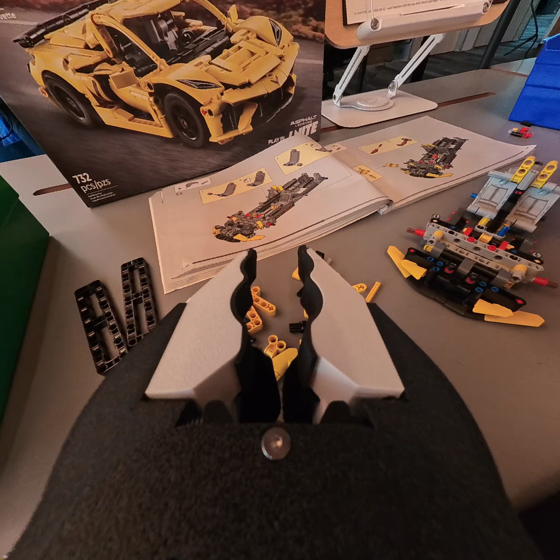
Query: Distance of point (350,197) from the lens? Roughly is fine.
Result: 28 cm
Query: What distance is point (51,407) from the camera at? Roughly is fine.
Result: 17 cm
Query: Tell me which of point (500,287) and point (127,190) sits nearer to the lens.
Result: point (500,287)
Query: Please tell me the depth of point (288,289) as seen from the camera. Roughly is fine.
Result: 22 cm
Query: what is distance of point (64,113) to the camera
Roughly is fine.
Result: 26 cm
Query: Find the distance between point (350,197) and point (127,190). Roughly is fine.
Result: 31 cm
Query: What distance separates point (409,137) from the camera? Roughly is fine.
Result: 40 cm
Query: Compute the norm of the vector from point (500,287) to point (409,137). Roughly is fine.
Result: 33 cm
